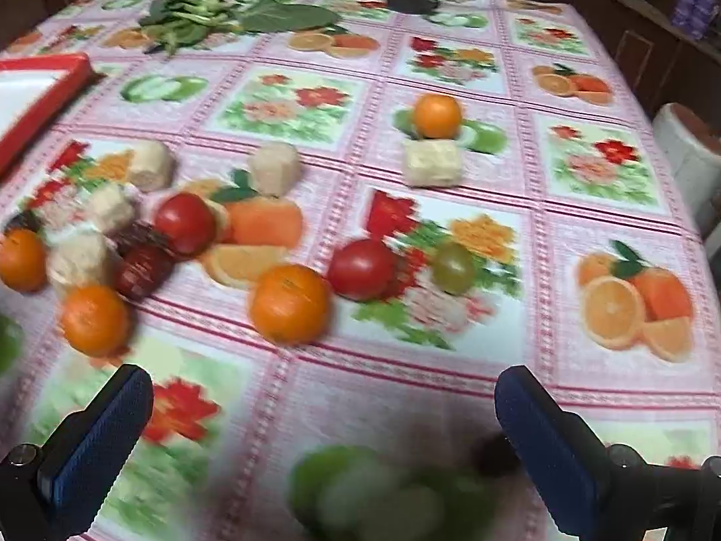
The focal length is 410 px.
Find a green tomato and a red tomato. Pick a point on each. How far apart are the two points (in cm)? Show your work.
Green tomato: pixel (455, 266), depth: about 18.6 cm
Red tomato: pixel (363, 266), depth: about 18.1 cm
Offset in the image plane: about 4.5 cm
Depth offset = 18.6 - 18.1 = 0.5 cm
Distance = sqrt(offset in the image plane^2 + depth offset^2) = sqrt(4.5^2 + 0.5^2) = 4.5 cm
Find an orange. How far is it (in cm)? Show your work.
Pixel: (289, 305)
Edge pixels: (248, 304), (330, 304)
Apparent span = 330 - 248 = 82 px
Actual span: about 3.4 cm
Depth = focal length * actual span / apparent span = 410 * 3.4 / 82 = 17.0 cm
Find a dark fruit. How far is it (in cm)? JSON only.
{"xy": [146, 266], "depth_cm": 18.8}
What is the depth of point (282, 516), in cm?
13.5
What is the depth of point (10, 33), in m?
1.140
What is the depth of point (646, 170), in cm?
23.8
